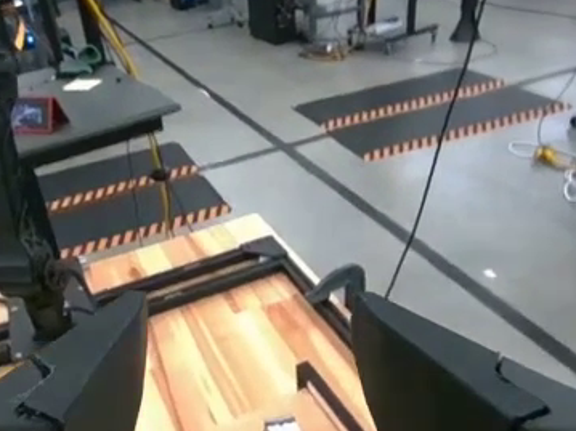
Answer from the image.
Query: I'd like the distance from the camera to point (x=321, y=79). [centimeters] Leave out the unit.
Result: 444.7
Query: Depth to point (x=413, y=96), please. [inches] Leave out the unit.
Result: 158.4
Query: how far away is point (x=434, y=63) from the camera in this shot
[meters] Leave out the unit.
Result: 4.644
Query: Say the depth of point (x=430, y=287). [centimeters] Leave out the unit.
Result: 217.3
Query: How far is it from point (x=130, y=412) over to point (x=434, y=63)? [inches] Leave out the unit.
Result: 192.9
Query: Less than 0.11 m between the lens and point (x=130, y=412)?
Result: Yes.
